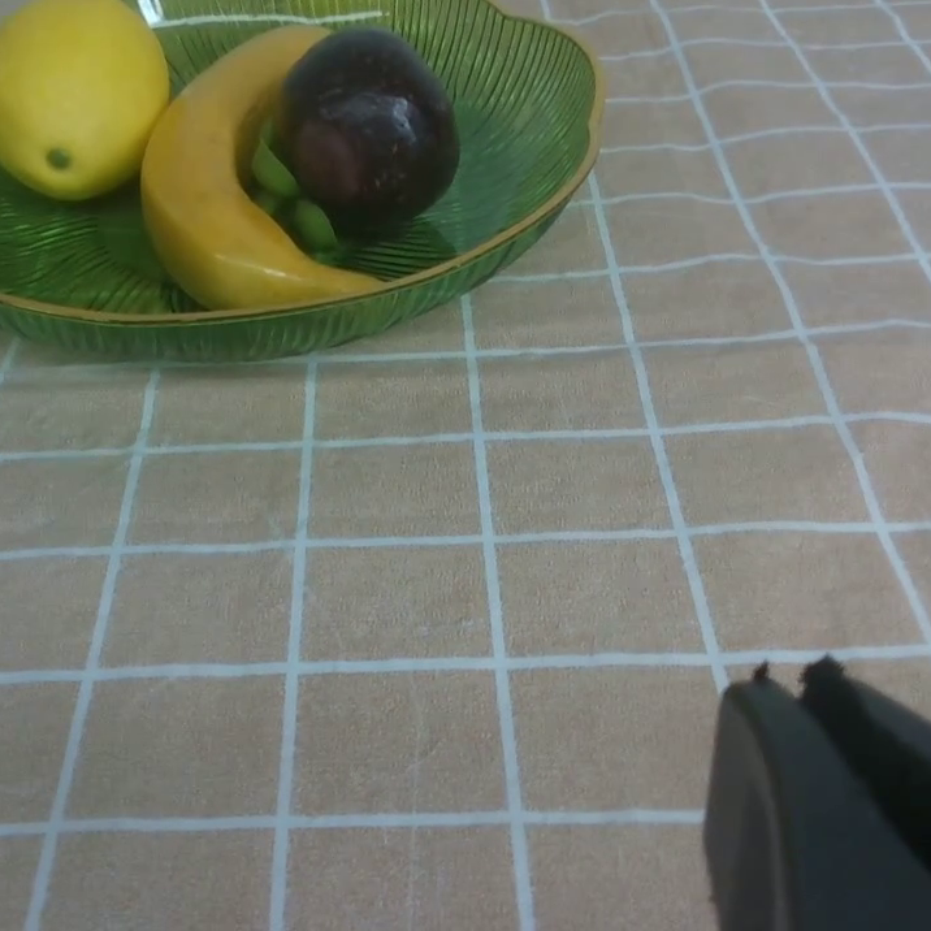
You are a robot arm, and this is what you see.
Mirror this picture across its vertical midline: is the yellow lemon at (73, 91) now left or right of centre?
right
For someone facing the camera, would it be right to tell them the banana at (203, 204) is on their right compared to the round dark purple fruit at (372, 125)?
yes
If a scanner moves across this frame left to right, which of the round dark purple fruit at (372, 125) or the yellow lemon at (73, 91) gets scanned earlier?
the yellow lemon
